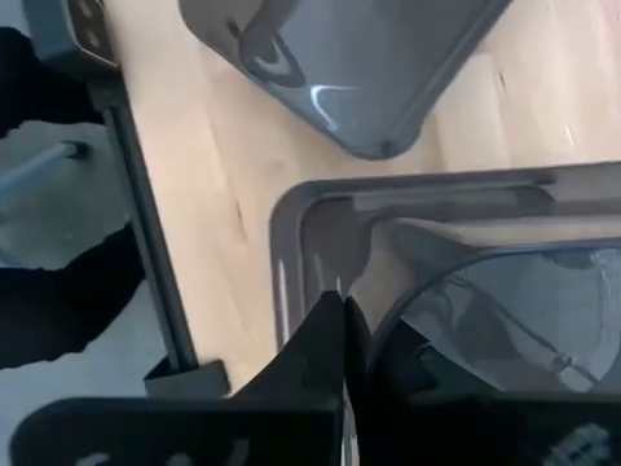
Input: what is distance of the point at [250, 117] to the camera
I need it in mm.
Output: 286 millimetres
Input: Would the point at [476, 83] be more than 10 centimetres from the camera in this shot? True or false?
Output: true
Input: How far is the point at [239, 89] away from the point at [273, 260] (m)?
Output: 0.119 metres
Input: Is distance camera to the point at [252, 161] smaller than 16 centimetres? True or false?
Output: false
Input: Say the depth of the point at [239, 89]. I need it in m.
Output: 0.284 metres
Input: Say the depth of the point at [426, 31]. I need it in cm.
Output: 27.6 centimetres
